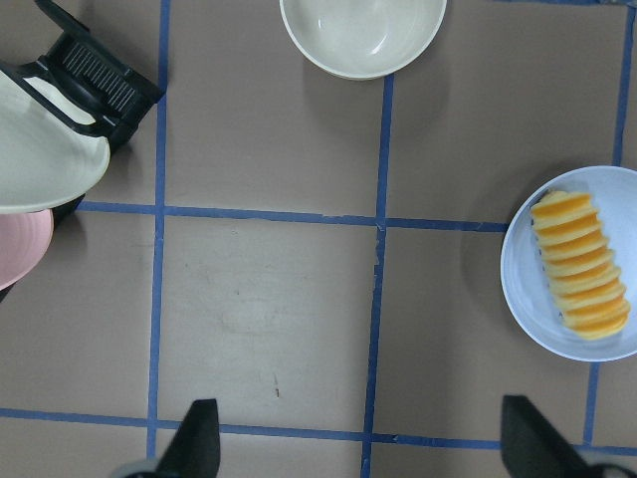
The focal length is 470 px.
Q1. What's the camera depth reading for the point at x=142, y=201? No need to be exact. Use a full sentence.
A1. The distance between the lens and the point at x=142, y=201 is 50 centimeters.

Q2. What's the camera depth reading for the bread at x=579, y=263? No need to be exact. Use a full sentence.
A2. The distance between the lens and the bread at x=579, y=263 is 46 centimeters.

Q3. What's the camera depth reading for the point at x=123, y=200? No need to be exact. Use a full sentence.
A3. The distance between the lens and the point at x=123, y=200 is 50 centimeters.

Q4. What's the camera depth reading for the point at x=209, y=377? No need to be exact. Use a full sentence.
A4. The distance between the lens and the point at x=209, y=377 is 52 centimeters.

